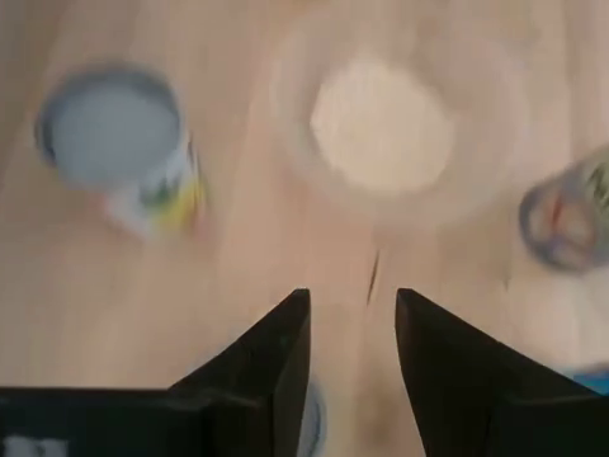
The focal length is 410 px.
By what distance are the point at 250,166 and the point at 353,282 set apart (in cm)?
9.9

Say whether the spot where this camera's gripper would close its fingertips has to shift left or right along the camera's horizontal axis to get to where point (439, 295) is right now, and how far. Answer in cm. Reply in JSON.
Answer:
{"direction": "right", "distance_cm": 7.2}

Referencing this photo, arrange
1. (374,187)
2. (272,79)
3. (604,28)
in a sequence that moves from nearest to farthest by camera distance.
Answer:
1. (374,187)
2. (272,79)
3. (604,28)

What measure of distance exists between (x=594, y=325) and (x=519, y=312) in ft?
0.17

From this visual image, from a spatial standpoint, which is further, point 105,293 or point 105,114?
point 105,293

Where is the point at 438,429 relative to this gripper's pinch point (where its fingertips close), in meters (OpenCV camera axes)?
(0.013, 0.018, -0.033)

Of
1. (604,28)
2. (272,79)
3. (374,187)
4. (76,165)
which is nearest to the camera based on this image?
(76,165)

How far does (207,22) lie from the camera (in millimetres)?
299

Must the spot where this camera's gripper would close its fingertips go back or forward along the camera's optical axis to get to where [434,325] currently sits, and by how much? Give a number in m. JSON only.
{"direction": "back", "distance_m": 0.028}

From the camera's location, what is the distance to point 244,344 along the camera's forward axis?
73 millimetres

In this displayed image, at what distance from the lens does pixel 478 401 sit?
2.42 inches

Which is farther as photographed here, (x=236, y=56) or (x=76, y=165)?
(x=236, y=56)

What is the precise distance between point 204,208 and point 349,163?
0.10m

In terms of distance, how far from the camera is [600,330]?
0.26 metres

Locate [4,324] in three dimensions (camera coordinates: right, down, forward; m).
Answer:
(-0.164, 0.052, 0.225)

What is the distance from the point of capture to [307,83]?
277mm

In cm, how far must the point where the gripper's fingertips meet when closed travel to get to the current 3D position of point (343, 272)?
14.5

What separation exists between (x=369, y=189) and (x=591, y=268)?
5.92 inches

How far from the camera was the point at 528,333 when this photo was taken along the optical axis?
0.25 m

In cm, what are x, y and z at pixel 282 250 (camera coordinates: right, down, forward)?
(-1.3, 1.4, 25.4)

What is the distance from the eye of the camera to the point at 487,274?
262 mm

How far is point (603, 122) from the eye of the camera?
0.31m

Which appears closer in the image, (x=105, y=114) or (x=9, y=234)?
(x=105, y=114)

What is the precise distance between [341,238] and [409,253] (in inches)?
1.75

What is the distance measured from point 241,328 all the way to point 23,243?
136 mm

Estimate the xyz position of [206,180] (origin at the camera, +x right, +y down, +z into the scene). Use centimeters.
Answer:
(-6.2, -3.0, 26.3)

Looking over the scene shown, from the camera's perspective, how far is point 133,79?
0.615ft
